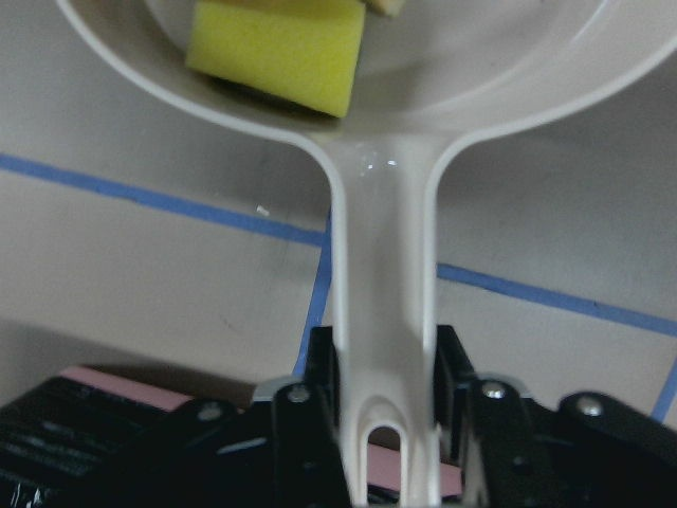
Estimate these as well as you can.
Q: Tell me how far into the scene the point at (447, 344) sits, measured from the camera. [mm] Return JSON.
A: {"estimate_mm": 142}
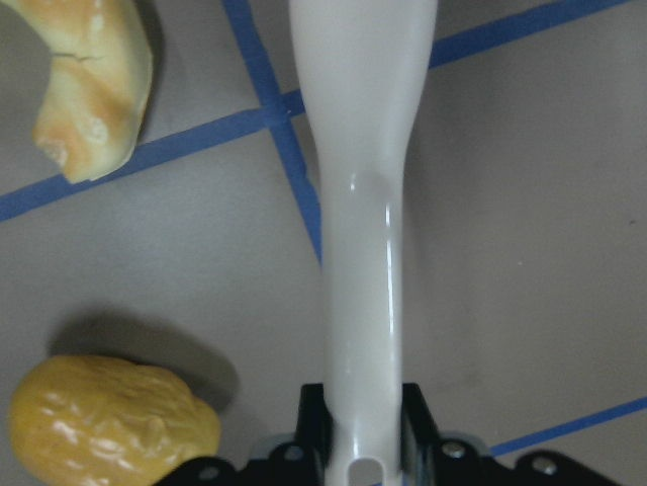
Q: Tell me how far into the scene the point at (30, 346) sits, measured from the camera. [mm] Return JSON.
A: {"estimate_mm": 228}
